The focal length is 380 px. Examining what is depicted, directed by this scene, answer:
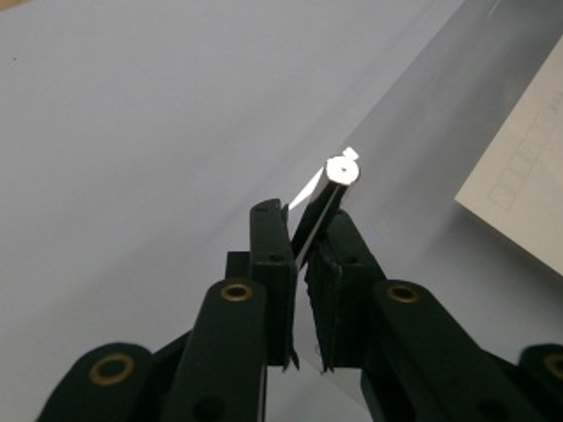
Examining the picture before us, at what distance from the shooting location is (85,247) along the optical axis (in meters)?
0.161

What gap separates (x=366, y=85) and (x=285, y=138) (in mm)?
64

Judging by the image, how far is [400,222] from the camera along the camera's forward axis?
6.94 inches

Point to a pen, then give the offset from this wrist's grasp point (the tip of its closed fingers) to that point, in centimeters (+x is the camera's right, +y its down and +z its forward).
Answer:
(340, 167), offset (1.1, -1.7, -2.7)

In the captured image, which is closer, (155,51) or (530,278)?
(530,278)

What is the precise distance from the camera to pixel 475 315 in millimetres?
155

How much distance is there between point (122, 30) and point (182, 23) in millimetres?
39

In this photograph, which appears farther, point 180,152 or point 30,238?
point 180,152

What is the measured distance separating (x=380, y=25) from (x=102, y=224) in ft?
0.707

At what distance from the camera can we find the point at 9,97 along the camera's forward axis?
206 millimetres

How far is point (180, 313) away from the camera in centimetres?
14.9

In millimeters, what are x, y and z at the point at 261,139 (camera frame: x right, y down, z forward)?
(-11, -37, 199)

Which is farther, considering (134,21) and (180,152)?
(134,21)

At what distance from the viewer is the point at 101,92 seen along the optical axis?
0.212 metres

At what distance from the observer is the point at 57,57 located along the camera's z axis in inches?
8.93

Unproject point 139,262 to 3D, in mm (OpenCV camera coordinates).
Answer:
(-60, 22, 159)

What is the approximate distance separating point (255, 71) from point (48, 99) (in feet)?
0.395

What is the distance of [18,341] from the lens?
0.455 ft
